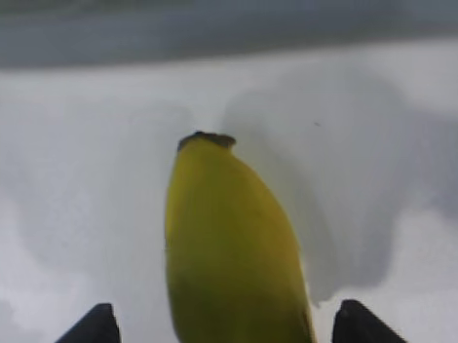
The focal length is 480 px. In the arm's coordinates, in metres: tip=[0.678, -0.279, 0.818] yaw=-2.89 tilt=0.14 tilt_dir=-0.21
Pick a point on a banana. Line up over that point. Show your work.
Banana: pixel (240, 331)
Going straight down, the gripper lands at: (222, 315)
Offset right in the picture ≈ 0.005 m
Offset up in the picture ≈ 0.005 m, ignoring height (the point only appears below the landing spot because of the viewpoint)
Picture right, in the arm's axes = (cos(yaw), sin(yaw)) = (cos(-2.89), sin(-2.89)) = (-0.969, -0.249)
Picture up, in the arm's axes = (-sin(yaw), cos(yaw)) = (0.249, -0.969)
Move = offset right × picture right + offset up × picture up = 0.005 × (-0.969, -0.249) + 0.005 × (0.249, -0.969) = (-0.004, -0.006) m
Goal = tip + move = (0.678, -0.279) + (-0.004, -0.006) = (0.674, -0.285) m
Length of the move = √((-0.004)² + (-0.006)²) = 0.007 m
Lined up before the move (within 0.02 m)? 0.007 < 0.02, so yes
